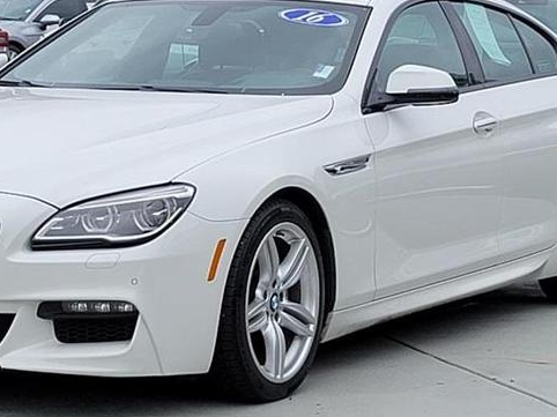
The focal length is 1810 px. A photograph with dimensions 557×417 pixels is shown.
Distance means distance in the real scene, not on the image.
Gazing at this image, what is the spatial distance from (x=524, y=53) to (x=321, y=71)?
1673mm

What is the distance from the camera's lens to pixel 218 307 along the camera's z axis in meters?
6.10

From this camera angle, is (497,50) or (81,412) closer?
(81,412)

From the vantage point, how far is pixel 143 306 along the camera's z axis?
232 inches

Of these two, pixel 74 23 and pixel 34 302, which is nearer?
pixel 34 302

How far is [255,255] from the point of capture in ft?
20.5

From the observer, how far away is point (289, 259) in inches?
256

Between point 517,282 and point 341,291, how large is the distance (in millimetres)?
1594

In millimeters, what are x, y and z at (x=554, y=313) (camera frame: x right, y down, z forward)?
(1287, 492, 8519)

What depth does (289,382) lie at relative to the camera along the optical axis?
21.4ft

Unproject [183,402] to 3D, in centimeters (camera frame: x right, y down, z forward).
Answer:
(-34, 69, 643)

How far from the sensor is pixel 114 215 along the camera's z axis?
5918 millimetres

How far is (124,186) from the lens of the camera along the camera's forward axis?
5967 mm

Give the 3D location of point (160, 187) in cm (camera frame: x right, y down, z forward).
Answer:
(-39, -7, 600)

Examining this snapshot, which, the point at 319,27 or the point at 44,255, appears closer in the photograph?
the point at 44,255

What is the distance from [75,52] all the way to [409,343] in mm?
1904

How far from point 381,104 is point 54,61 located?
1550 mm

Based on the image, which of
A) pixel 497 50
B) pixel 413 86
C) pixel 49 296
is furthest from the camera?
pixel 497 50

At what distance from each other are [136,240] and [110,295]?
200 millimetres

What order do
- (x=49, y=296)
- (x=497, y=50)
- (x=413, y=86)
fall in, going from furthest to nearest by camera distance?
(x=497, y=50) → (x=413, y=86) → (x=49, y=296)

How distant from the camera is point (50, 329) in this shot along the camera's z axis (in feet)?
19.5

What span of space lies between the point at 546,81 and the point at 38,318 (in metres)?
3.40

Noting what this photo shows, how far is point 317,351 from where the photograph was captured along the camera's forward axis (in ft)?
23.0
